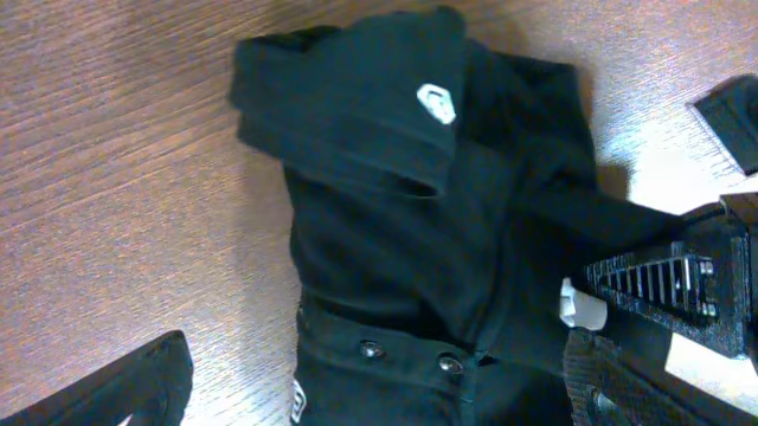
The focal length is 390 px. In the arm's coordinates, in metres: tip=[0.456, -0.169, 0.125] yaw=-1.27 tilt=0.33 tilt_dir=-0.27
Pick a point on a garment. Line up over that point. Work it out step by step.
Garment: at (454, 212)
Going straight down, the gripper lands at: (338, 237)
Gap right in the image ≈ 0.064 m
Gap up in the image ≈ 0.013 m
Image right, in the arm's axes = (cos(yaw), sin(yaw)) = (cos(-1.27), sin(-1.27)) = (0.296, -0.955)
Image up, in the arm's axes = (-sin(yaw), cos(yaw)) = (0.955, 0.296)
Move = gap right × image right + gap up × image up = 0.064 × (0.296, -0.955) + 0.013 × (0.955, 0.296) = (0.031, -0.057) m
Target = tip + move = (0.456, -0.169) + (0.031, -0.057) = (0.487, -0.226) m
Distance to move = √(0.031² + (-0.057)²) = 0.065 m
Lined up to begin with (within 0.02 m)? 0.065 ≥ 0.02, so no
